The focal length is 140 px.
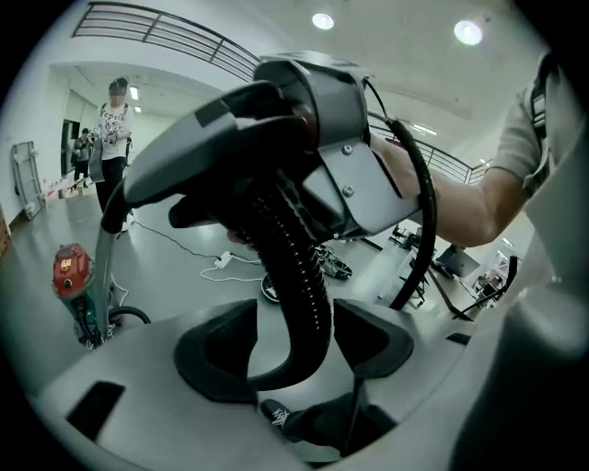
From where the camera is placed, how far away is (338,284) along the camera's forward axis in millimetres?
1548

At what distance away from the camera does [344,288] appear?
152.1 cm

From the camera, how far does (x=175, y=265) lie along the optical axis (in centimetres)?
99.6

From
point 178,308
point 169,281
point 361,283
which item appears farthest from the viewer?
point 361,283

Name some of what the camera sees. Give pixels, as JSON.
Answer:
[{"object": "ribbed hose", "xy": [297, 275]}]

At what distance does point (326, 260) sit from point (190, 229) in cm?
177.7

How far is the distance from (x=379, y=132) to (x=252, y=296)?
20.830ft

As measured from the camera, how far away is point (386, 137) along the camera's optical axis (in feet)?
13.036

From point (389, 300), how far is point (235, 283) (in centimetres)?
190.4

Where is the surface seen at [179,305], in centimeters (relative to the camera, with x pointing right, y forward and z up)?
(-79.7, 72.7, -51.2)

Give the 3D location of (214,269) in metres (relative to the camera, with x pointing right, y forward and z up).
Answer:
(-0.734, 1.156, -0.343)

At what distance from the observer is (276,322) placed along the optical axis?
91.3 cm

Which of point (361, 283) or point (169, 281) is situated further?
point (361, 283)

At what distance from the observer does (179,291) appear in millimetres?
822

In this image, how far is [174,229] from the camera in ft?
4.609

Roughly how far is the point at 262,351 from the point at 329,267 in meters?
1.192

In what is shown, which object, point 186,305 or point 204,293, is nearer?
point 186,305

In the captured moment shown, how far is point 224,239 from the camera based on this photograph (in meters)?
1.610
